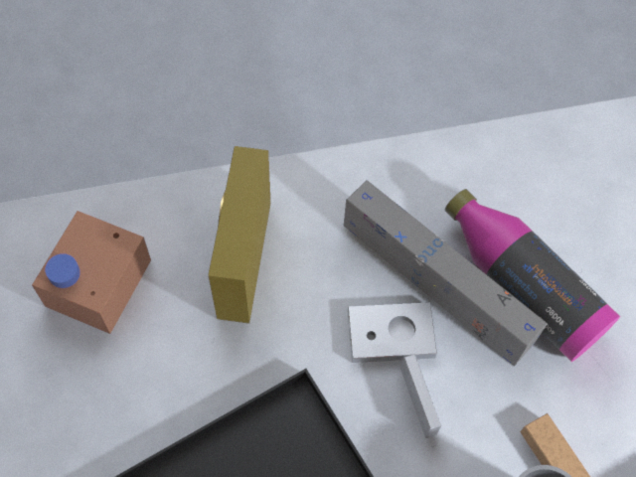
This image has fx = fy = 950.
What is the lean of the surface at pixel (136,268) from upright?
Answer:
0 degrees.
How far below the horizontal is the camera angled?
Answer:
64 degrees.
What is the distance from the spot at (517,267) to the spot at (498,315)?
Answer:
5cm.
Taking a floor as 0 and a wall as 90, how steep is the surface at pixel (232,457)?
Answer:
0 degrees.
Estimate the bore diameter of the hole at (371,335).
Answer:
1cm.
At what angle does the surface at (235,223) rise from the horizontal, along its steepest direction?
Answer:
0 degrees.
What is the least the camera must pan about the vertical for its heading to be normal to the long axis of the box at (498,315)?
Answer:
43 degrees.
